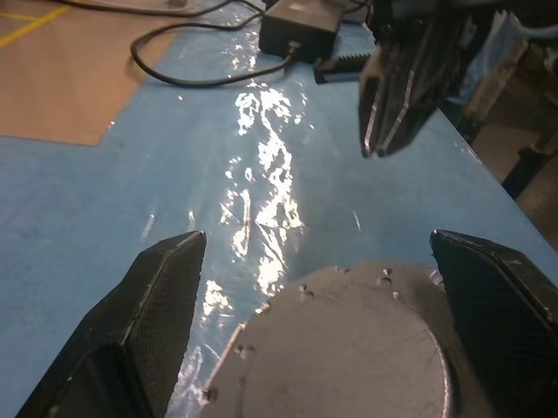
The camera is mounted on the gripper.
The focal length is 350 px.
Q1. Find the distance between the spot at pixel x=191, y=270 and the camera. (Unit: inches) Format: JSON
A1. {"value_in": 3.6}

Q2. Find the distance between the black box at x=296, y=30 and the camera. (Unit: inches) Format: JSON
A2. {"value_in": 15.9}

Q3. Find the distance between the spot at pixel x=14, y=169 and the camera. (Unit: inches) Format: JSON
A3. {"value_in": 8.8}

Q4. Find the distance between the spot at pixel x=2, y=371 and the camera. (Unit: inches) Format: JSON
A4. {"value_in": 5.5}

Q5. Find the distance between the spot at pixel x=277, y=98 and the camera. (Unit: inches) Format: JSON
A5. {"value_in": 13.7}

Q6. Find the distance between the spot at pixel x=518, y=219 and the camera. (Unit: inches) Format: JSON
A6. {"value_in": 10.1}

